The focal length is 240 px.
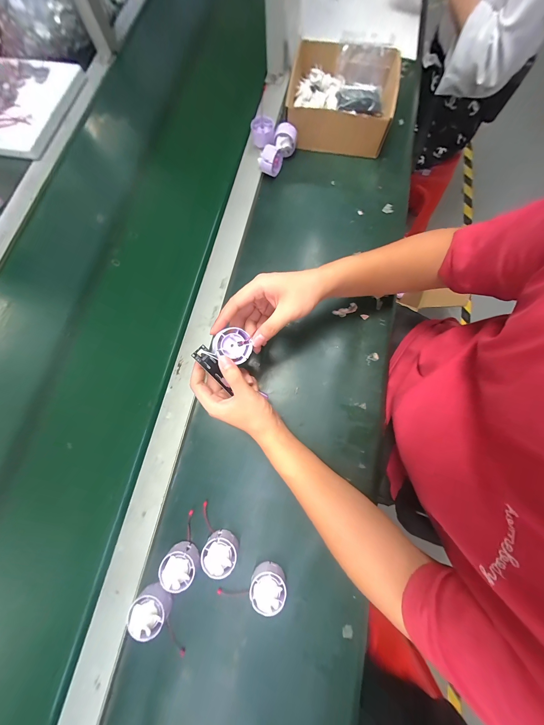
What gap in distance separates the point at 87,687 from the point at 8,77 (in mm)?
1139

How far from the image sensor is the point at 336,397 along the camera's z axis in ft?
1.30

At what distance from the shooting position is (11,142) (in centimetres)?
50.5

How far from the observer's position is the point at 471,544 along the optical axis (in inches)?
9.30

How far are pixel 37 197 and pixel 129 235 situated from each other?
220mm

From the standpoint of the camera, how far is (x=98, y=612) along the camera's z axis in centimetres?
32.5

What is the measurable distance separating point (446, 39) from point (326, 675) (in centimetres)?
126.7

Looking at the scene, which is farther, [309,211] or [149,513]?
[309,211]

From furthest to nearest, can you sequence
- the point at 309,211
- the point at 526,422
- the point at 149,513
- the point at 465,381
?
the point at 309,211, the point at 149,513, the point at 465,381, the point at 526,422

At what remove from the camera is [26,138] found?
1.653ft

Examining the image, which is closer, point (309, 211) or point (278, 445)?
point (278, 445)

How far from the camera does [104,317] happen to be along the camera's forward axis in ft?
1.50

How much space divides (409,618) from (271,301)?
0.37 metres

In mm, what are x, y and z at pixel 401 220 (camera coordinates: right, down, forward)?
(259, -284, 482)

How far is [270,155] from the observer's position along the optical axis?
0.47 m

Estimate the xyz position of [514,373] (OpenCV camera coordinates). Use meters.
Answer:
(0.246, 0.011, 0.245)

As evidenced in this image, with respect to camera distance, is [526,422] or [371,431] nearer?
[526,422]

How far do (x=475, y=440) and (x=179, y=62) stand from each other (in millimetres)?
1170

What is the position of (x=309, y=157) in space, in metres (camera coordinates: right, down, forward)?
(0.079, -0.437, 0.513)

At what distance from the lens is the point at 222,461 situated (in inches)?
14.98

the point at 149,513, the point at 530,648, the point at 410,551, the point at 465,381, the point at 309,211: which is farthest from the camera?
the point at 309,211

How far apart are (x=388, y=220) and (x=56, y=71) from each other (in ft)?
2.66

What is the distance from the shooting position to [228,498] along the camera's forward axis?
364 mm
